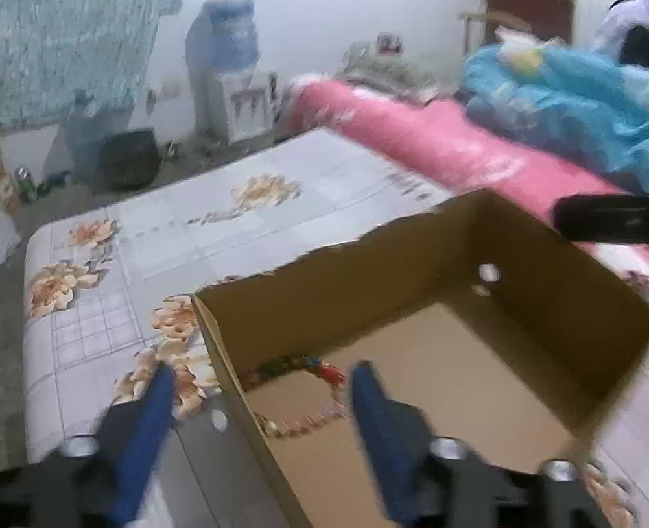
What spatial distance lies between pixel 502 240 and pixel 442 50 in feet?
8.739

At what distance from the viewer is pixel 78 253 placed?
0.472 m

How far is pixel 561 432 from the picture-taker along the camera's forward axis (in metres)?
0.279

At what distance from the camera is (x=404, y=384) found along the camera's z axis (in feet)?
1.065

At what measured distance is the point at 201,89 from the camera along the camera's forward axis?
1874mm

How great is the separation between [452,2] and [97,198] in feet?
8.630

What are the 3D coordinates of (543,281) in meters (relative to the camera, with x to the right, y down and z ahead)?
(0.214, 0.015, 0.345)

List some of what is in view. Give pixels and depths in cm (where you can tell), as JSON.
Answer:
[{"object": "water dispenser", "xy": [225, 79]}, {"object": "box", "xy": [601, 293]}, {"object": "pink blanket", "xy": [452, 150], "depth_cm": 61.3}]

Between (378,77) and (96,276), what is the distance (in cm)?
73.5

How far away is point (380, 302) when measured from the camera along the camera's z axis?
14.42 inches

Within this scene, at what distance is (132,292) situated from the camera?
16.31 inches

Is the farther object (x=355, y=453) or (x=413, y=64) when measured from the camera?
(x=413, y=64)

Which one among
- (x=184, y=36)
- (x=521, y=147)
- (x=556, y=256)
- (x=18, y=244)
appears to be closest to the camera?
(x=556, y=256)

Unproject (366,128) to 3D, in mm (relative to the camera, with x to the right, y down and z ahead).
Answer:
(86, -256, 725)

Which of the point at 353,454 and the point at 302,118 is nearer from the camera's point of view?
the point at 353,454

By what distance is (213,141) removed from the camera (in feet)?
6.234

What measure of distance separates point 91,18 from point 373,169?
1.680 meters

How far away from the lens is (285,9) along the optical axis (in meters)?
1.822
